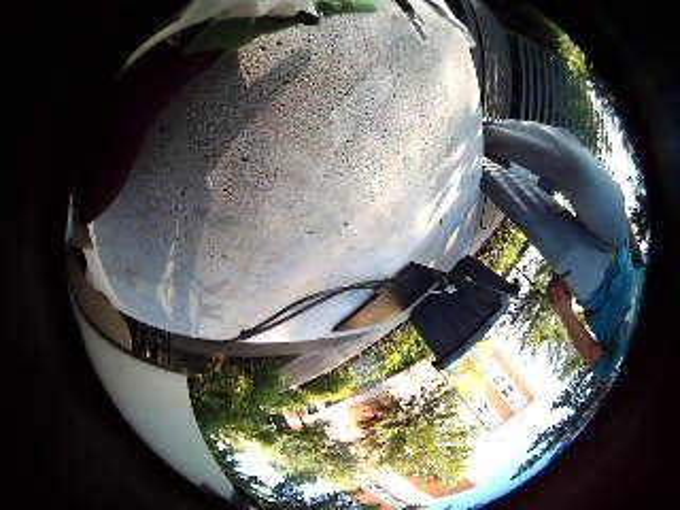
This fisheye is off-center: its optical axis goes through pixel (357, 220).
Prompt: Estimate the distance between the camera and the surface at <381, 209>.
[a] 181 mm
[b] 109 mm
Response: a

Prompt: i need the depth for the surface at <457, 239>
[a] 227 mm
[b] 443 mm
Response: b

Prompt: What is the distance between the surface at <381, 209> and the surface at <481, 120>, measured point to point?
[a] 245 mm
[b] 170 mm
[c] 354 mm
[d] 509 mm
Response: a

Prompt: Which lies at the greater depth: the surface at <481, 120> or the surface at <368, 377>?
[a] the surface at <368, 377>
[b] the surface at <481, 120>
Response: a

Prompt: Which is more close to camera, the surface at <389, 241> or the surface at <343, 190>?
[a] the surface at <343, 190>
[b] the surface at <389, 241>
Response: a

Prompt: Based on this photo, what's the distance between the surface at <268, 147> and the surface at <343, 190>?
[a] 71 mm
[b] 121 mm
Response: a

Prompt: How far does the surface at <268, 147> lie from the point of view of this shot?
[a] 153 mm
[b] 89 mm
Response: b

